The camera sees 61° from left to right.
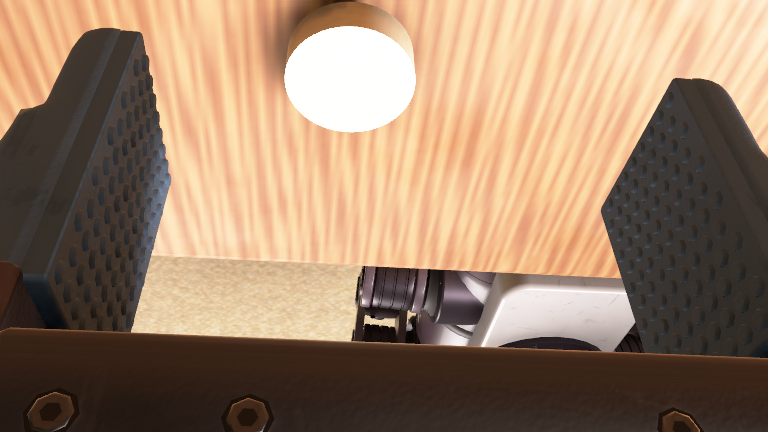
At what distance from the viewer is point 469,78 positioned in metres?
0.302

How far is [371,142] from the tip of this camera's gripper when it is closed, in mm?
202

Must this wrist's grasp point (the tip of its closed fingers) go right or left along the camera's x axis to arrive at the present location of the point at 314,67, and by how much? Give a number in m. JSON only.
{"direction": "left", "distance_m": 0.033}

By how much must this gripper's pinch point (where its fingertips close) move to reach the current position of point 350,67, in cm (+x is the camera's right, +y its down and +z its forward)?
(-1.8, -4.6, 14.4)

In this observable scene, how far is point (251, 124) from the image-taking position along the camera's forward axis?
1.050ft

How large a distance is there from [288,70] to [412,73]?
5.2cm

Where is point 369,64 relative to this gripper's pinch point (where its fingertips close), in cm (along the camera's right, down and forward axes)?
(-1.0, -4.7, 14.3)

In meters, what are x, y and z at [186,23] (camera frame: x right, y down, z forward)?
(-0.084, -0.082, 0.277)

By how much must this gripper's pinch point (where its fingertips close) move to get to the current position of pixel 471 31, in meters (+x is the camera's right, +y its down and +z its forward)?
(0.034, -0.063, 0.153)

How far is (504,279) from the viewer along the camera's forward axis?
2.563 ft

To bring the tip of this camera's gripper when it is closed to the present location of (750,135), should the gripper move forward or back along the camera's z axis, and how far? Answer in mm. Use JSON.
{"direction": "back", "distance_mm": 19}

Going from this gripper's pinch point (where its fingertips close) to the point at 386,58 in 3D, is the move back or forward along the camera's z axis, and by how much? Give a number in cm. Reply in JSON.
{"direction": "forward", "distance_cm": 14.1}

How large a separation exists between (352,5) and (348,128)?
56 millimetres

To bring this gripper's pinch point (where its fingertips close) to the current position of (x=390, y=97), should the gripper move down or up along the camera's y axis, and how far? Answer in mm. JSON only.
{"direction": "up", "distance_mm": 35}

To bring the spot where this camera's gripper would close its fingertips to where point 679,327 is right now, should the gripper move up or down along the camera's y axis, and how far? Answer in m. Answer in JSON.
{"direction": "down", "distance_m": 0.036}

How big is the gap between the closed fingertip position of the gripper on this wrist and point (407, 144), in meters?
0.204

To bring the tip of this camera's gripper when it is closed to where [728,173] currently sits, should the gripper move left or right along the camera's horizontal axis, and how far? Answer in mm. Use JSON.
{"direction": "right", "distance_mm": 51}

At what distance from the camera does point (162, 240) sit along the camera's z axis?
1.269 ft

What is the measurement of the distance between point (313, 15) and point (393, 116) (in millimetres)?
56

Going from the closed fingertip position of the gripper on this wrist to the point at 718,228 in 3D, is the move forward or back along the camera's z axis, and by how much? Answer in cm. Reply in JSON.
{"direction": "back", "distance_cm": 2.7}
